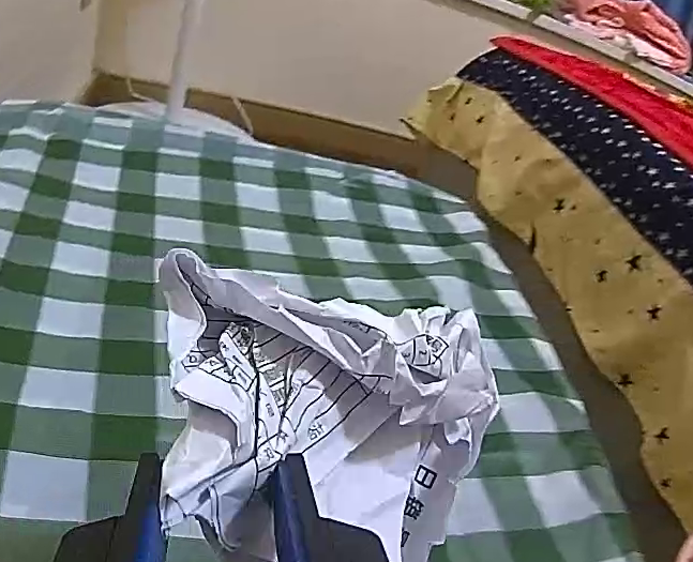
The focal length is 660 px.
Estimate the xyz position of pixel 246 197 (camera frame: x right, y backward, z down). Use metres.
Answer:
(-0.074, -0.489, -0.063)

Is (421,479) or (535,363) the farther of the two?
(535,363)

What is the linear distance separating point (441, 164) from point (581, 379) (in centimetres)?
56.7

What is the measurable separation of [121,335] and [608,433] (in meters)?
0.530

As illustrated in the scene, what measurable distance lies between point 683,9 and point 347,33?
1.595m

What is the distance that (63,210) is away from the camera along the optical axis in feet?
1.312

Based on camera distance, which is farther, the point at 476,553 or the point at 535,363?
the point at 535,363

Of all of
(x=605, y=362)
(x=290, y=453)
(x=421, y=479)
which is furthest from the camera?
(x=605, y=362)

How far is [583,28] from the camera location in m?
1.682

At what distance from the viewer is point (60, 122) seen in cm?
49.0

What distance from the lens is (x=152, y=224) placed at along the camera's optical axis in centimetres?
42.4

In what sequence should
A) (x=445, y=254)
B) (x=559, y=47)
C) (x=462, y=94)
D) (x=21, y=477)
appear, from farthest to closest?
(x=559, y=47) > (x=462, y=94) > (x=445, y=254) > (x=21, y=477)

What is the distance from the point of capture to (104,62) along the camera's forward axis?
143.4 cm

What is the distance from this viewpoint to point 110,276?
35.7 cm

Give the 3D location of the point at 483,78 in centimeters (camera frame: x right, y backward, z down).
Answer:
(25.0, -111.2, -35.3)

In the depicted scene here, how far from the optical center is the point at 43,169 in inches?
17.00

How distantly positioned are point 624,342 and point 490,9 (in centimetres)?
117.1

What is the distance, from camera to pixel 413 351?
144 mm

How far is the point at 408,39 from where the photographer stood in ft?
5.117

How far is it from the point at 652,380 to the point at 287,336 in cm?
57.0

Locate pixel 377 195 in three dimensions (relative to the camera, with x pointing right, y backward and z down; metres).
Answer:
(0.027, -0.550, -0.071)

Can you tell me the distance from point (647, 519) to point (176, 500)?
585mm
